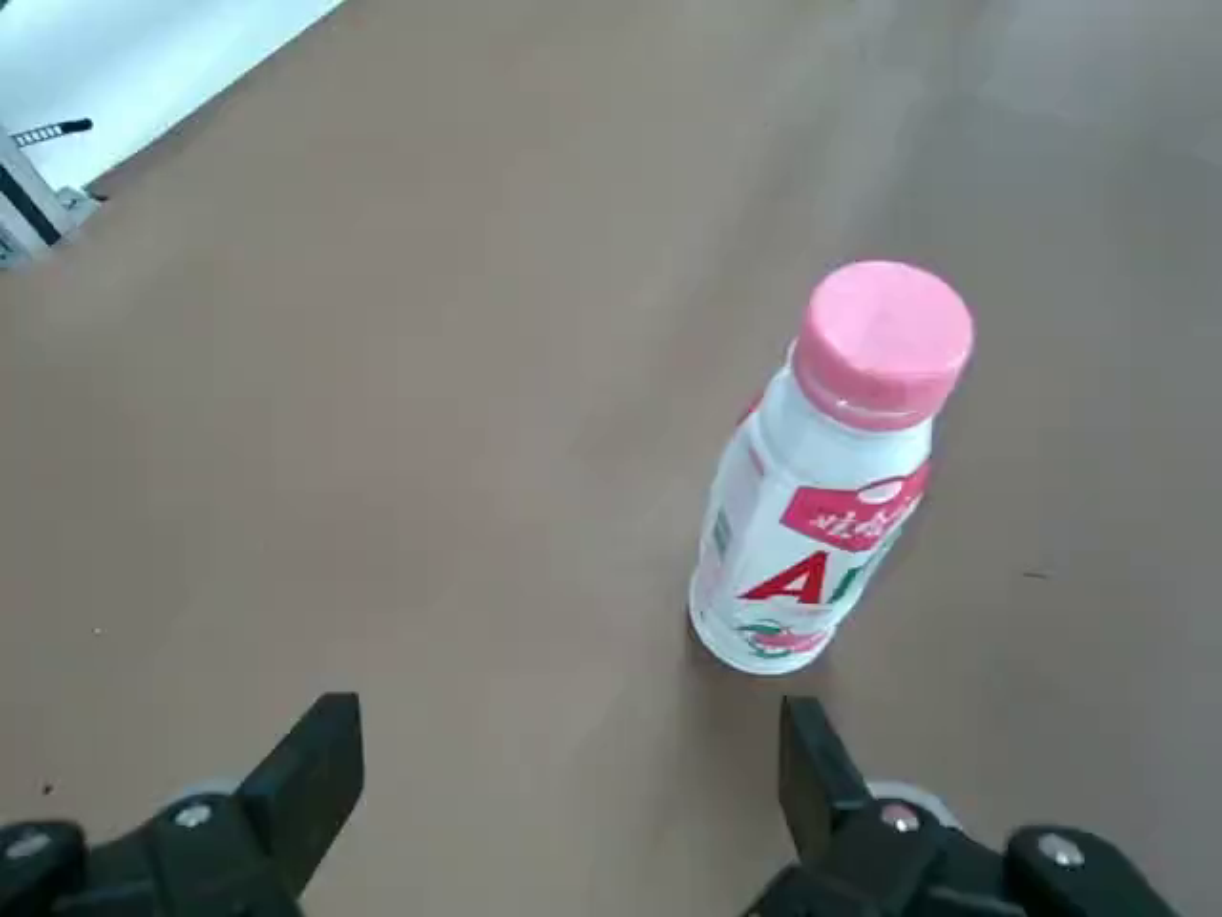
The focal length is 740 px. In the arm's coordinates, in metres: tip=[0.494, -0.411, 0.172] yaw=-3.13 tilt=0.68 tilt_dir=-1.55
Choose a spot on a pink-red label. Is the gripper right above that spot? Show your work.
Pink-red label: at (850, 520)
Spot straight below the gripper: (604, 813)
Offset right in the picture ≈ 0.075 m
Offset up in the picture ≈ 0.060 m
Picture right, in the arm's axes = (cos(yaw), sin(yaw)) = (cos(-3.13), sin(-3.13)) = (-1.000, -0.012)
Picture up, in the arm's axes = (-sin(yaw), cos(yaw)) = (0.012, -1.000)
Move = offset right * picture right + offset up * picture up = 0.075 * (-1.000, -0.012) + 0.060 * (0.012, -1.000) = (-0.074, -0.061) m
Goal = tip + move = (0.494, -0.411) + (-0.074, -0.061) = (0.420, -0.472) m
Length of the move = sqrt((-0.074)^2 + (-0.061)^2) = 0.096 m
Lined up (within 0.02 m)? 0.096 >= 0.02, so no
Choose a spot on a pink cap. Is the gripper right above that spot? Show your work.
Pink cap: at (884, 339)
Spot straight below the gripper: (604, 813)
Offset right in the picture ≈ 0.072 m
Offset up in the picture ≈ 0.078 m
Picture right, in the arm's axes = (cos(yaw), sin(yaw)) = (cos(-3.13), sin(-3.13)) = (-1.000, -0.012)
Picture up, in the arm's axes = (-sin(yaw), cos(yaw)) = (0.012, -1.000)
Move = offset right * picture right + offset up * picture up = 0.072 * (-1.000, -0.012) + 0.078 * (0.012, -1.000) = (-0.071, -0.079) m
Goal = tip + move = (0.494, -0.411) + (-0.071, -0.079) = (0.423, -0.490) m
Length of the move = sqrt((-0.071)^2 + (-0.079)^2) = 0.106 m
Lined up (within 0.02 m)? 0.106 >= 0.02, so no
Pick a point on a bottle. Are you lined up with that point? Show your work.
Bottle: at (825, 459)
Spot straight below the gripper: (604, 813)
Offset right in the picture ≈ 0.065 m
Offset up in the picture ≈ 0.067 m
Picture right, in the arm's axes = (cos(yaw), sin(yaw)) = (cos(-3.13), sin(-3.13)) = (-1.000, -0.012)
Picture up, in the arm's axes = (-sin(yaw), cos(yaw)) = (0.012, -1.000)
Move = offset right * picture right + offset up * picture up = 0.065 * (-1.000, -0.012) + 0.067 * (0.012, -1.000) = (-0.064, -0.068) m
Goal = tip + move = (0.494, -0.411) + (-0.064, -0.068) = (0.430, -0.479) m
Length of the move = sqrt((-0.064)^2 + (-0.068)^2) = 0.093 m
Lined up (within 0.02 m)? 0.093 >= 0.02, so no
